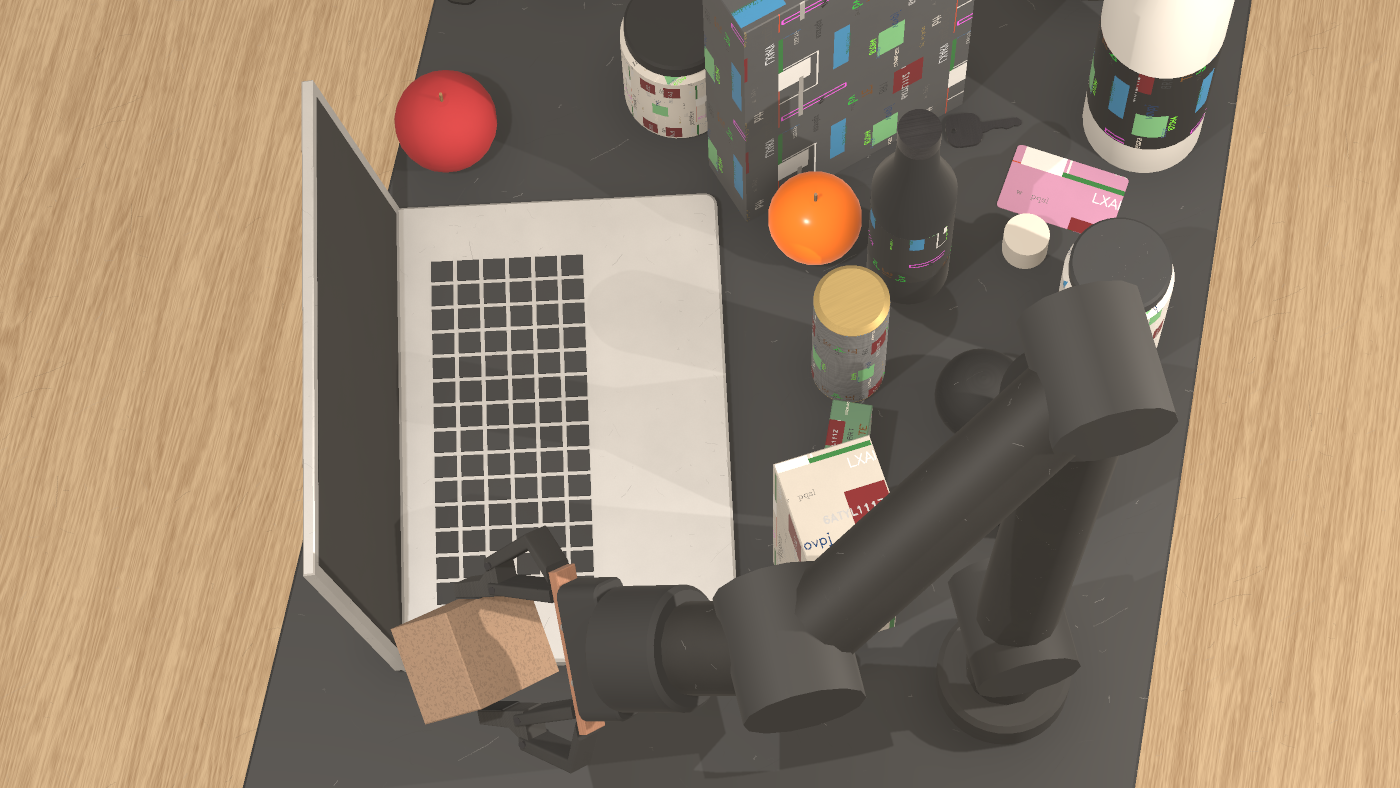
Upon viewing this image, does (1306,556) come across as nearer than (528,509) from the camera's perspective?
No

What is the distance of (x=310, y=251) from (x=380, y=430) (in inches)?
6.80

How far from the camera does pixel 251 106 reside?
3.490 meters

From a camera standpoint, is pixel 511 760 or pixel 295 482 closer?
pixel 511 760

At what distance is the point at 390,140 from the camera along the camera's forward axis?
347.3cm

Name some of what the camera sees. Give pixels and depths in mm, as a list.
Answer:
- card (1060, 190): 2582 mm
- key (973, 128): 2600 mm

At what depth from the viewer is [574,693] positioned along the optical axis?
2.064 m

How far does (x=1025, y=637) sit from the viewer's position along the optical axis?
7.425 feet

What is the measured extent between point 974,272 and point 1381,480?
2.951 feet

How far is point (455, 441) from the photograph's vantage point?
2.506 metres

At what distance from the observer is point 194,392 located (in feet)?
11.085

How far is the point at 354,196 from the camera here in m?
2.451

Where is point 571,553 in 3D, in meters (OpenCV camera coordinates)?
(-0.091, 0.113, 2.473)

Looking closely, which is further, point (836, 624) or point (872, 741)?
point (872, 741)

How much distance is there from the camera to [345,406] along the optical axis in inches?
93.11

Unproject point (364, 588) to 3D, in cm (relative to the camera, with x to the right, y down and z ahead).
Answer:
(-22.6, 13.1, 236.1)

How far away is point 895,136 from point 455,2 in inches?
13.78

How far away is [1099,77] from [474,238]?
468 millimetres
